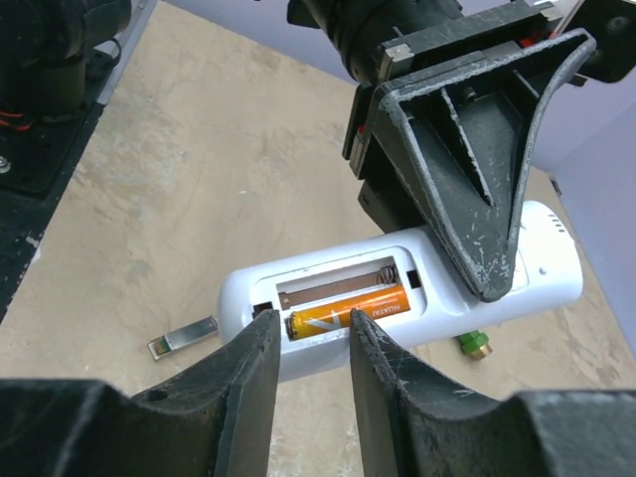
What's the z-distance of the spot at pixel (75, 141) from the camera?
Approx. 37.3 cm.
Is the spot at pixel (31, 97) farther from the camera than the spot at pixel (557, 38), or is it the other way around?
The spot at pixel (31, 97).
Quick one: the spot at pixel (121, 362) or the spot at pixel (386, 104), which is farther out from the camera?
The spot at pixel (121, 362).
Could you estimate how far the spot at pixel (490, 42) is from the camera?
Approx. 18.1 cm.
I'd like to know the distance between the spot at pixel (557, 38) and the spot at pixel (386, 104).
Approx. 8.2 cm.
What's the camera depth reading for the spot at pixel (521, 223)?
Approx. 16.9 cm.
